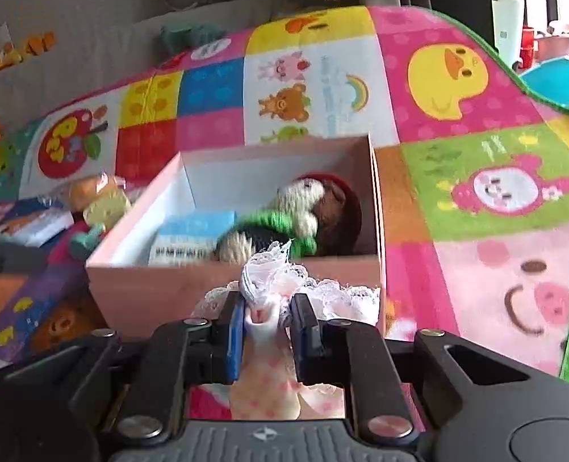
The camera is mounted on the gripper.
> Which of these is closer to the viewer: pixel (x=520, y=231) or pixel (x=486, y=106)?
Pixel (x=520, y=231).
> Which of these is closer to the viewer: pixel (x=465, y=246) or pixel (x=124, y=305)?
Pixel (x=124, y=305).
> Which of these is closer to the viewer: pixel (x=154, y=304) or pixel (x=557, y=13)?
Pixel (x=154, y=304).
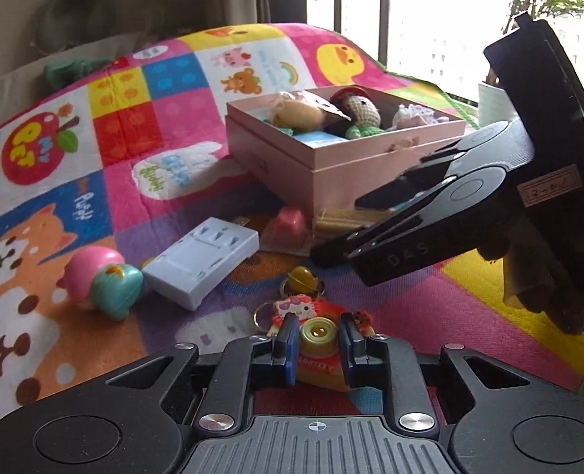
> Which of these is closer to the viewer: pixel (x=491, y=215) or pixel (x=158, y=65)?
Pixel (x=491, y=215).
> Which of these is closer to the viewer: pixel (x=355, y=291) or pixel (x=376, y=357)?
Pixel (x=376, y=357).
> Which of these is closer to the viewer: pixel (x=451, y=298) or pixel (x=281, y=195)?
Pixel (x=451, y=298).
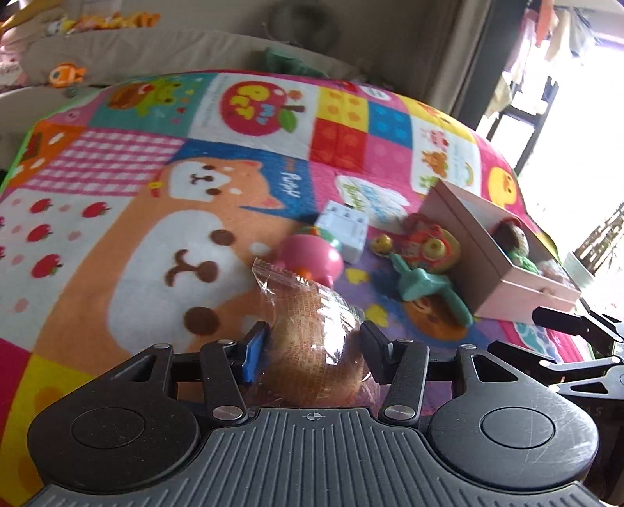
> Which of these is closer to the viewer: pixel (x=116, y=314) or pixel (x=412, y=301)?
Pixel (x=116, y=314).
> Which of these is closer to the viewer: pixel (x=177, y=282) or pixel (x=147, y=220)?
Pixel (x=177, y=282).
> Which of these is closer to the viewer: pixel (x=249, y=327) or pixel (x=262, y=224)?
Pixel (x=249, y=327).
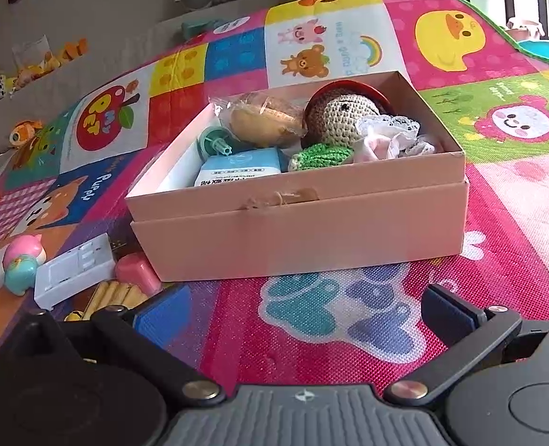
> Which of these is closer to the viewer: pixel (x=112, y=231) or pixel (x=118, y=83)?
Pixel (x=112, y=231).
> Which of these is closer to the viewer: pixel (x=425, y=219) or pixel (x=105, y=411)?
Pixel (x=105, y=411).
